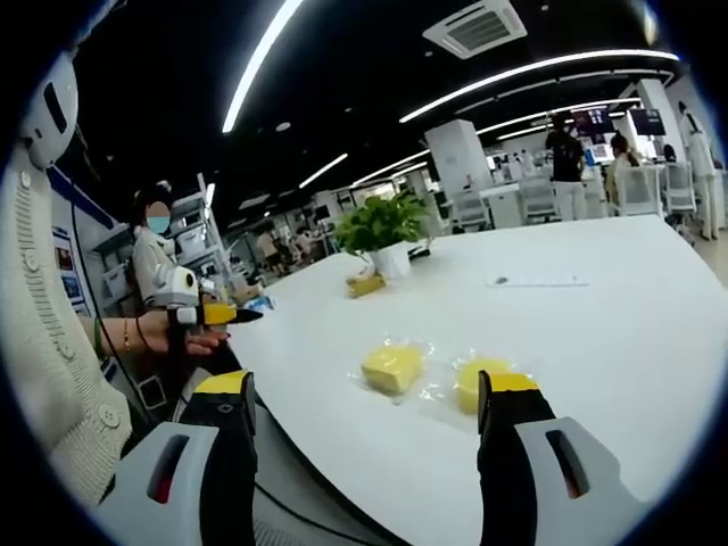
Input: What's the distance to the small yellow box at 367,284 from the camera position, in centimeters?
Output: 87.1 cm.
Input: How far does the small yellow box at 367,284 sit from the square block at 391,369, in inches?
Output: 20.4 in.
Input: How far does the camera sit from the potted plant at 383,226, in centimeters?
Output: 83.1 cm.
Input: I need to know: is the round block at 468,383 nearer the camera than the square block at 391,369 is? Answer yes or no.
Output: Yes.
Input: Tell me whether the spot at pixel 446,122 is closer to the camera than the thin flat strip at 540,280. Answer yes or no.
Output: No.
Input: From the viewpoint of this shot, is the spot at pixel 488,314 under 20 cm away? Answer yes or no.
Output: No.
